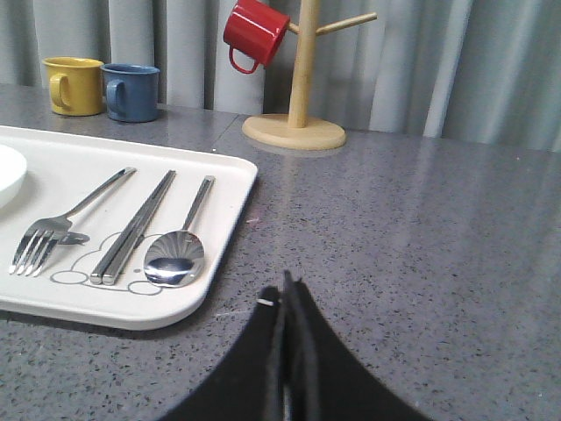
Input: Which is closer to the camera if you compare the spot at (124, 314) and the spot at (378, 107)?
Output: the spot at (124, 314)
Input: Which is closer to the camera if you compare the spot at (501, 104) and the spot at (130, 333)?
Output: the spot at (130, 333)
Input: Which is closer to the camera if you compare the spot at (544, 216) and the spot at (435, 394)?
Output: the spot at (435, 394)
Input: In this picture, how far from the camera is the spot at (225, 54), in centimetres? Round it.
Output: 67 centimetres
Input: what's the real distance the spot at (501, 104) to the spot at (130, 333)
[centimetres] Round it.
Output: 64 centimetres
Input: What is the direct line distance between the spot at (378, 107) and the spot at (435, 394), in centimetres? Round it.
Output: 53 centimetres
